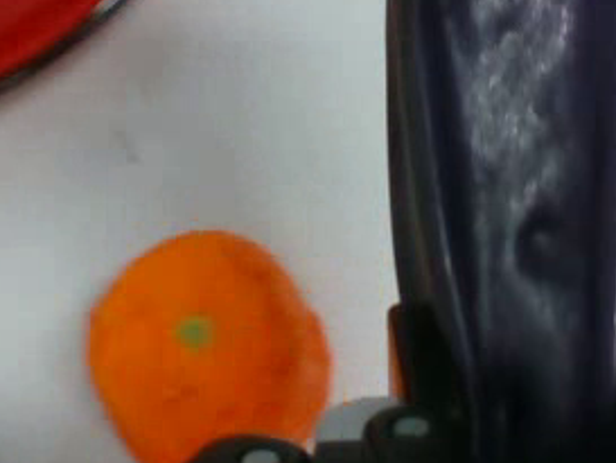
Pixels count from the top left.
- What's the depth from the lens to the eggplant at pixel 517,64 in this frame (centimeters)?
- Estimated at 17.6 cm.
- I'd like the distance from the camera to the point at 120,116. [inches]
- It's about 14.6 in away.
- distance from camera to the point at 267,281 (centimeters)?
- About 31.2 cm from the camera.
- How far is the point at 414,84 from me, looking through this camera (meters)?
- That's 0.179 m.
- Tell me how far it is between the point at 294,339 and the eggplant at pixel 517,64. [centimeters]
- Estimated: 14.8 cm.
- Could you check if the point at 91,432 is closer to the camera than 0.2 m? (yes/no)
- No.
